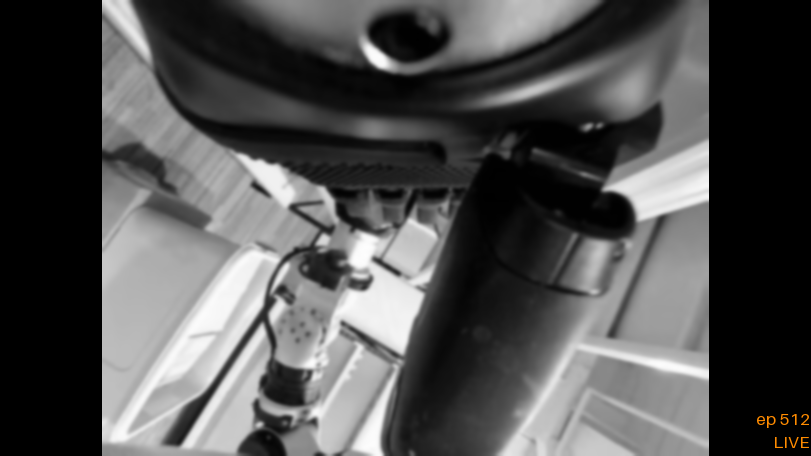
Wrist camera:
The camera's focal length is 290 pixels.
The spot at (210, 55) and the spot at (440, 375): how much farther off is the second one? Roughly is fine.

The distance from the camera to the spot at (440, 375) exceeds that to the spot at (210, 55) by 26 millimeters.

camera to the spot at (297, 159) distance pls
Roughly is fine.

In this image, the depth of the spot at (297, 159) is roughly 66 millimeters.

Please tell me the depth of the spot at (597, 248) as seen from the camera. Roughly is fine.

From where the picture was taken, the spot at (597, 248) is about 50 millimeters away.

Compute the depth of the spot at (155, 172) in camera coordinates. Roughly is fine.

The distance from the camera to the spot at (155, 172) is 925 millimeters.

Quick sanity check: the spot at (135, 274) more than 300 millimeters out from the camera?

yes

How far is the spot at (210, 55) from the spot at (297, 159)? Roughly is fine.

The Euclidean distance from the spot at (210, 55) to the spot at (297, 159) measures 25 millimeters.

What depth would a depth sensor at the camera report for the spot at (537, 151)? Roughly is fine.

From where the picture was taken, the spot at (537, 151) is about 51 millimeters away.

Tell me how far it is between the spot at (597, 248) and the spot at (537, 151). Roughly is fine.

The distance of the spot at (597, 248) from the spot at (537, 151) is about 20 millimeters.

